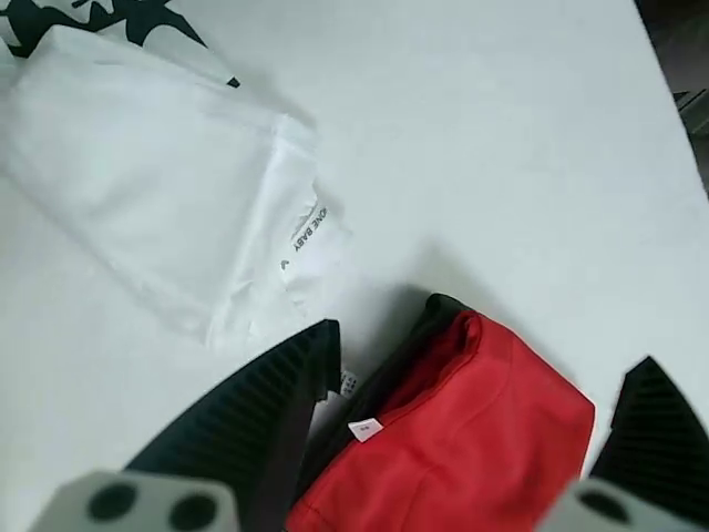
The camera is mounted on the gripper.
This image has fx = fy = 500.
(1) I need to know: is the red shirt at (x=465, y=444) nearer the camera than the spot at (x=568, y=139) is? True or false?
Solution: true
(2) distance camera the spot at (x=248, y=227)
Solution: 0.258 m
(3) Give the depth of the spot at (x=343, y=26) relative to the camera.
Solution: 0.263 m
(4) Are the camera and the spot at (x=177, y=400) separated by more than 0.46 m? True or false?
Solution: false
